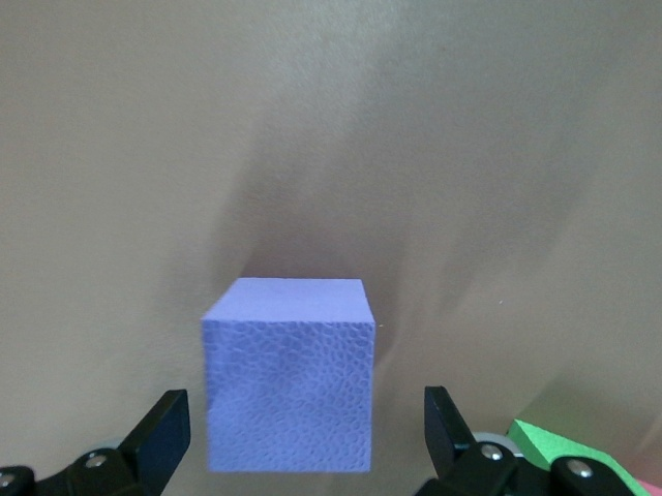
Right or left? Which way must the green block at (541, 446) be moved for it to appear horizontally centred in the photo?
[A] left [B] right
[A]

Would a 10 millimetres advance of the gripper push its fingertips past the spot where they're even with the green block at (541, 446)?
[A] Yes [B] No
[B]

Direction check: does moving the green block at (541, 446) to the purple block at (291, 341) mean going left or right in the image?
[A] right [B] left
[B]

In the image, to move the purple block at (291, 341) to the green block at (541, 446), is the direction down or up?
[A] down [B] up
[A]

